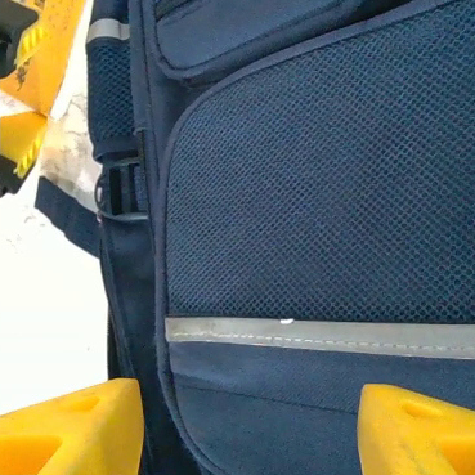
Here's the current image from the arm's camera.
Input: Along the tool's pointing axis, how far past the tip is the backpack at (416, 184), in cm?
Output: I'd say 7.3 cm.
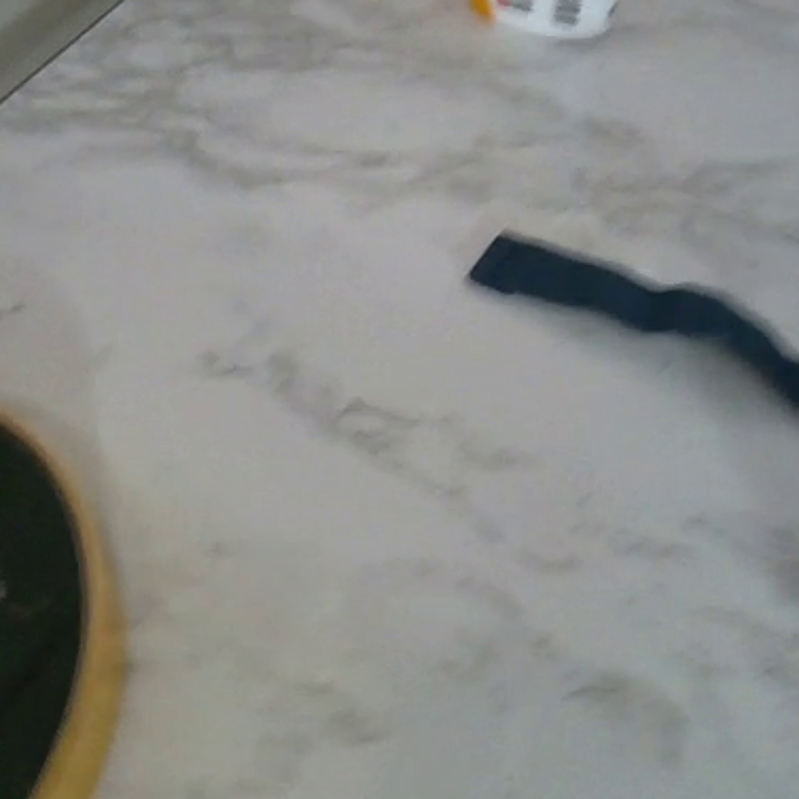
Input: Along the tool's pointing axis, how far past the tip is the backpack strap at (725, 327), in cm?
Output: I'd say 15.2 cm.
